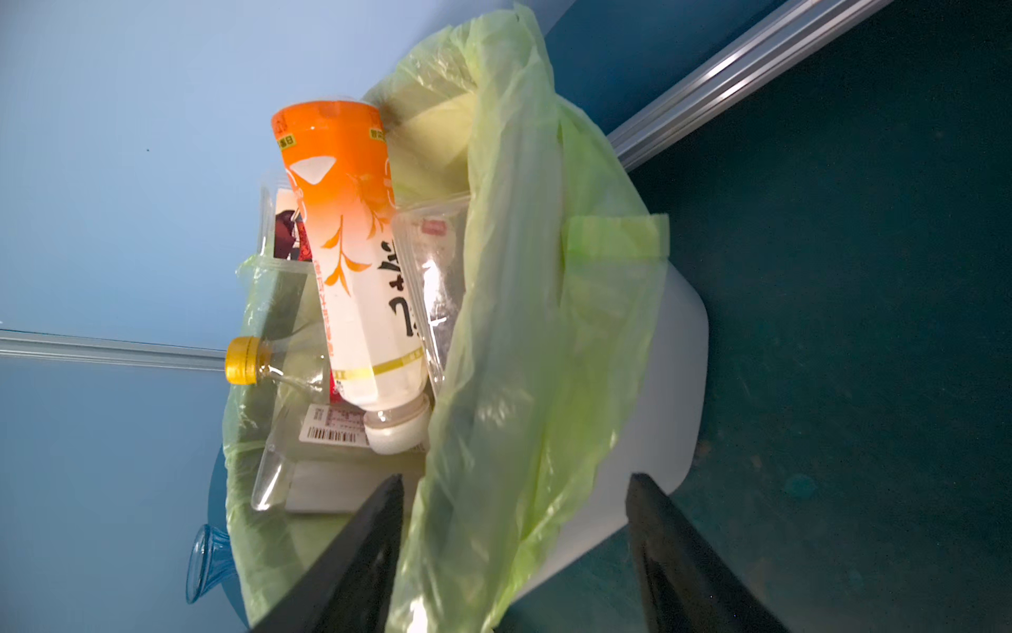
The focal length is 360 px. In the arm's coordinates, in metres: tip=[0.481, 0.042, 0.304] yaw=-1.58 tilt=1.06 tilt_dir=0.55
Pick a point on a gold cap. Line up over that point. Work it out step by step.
Gold cap: at (247, 354)
Spot straight below the gripper: (507, 493)
Gap right in the image ≈ -0.207 m
Gap up in the image ≈ 0.061 m
Image right, in the arm's axes = (cos(yaw), sin(yaw)) = (cos(-1.58), sin(-1.58)) = (-0.009, -1.000)
Image up, in the arm's axes = (-sin(yaw), cos(yaw)) = (1.000, -0.009)
Move = gap right × image right + gap up × image up = -0.207 × (-0.009, -1.000) + 0.061 × (1.000, -0.009) = (0.063, 0.206) m
New position = tip + move = (0.481, 0.042) + (0.063, 0.206) = (0.544, 0.248) m
Length of the move = √(0.063² + 0.206²) = 0.215 m
Lined up before moving (within 0.02 m)? 0.215 ≥ 0.02, so no
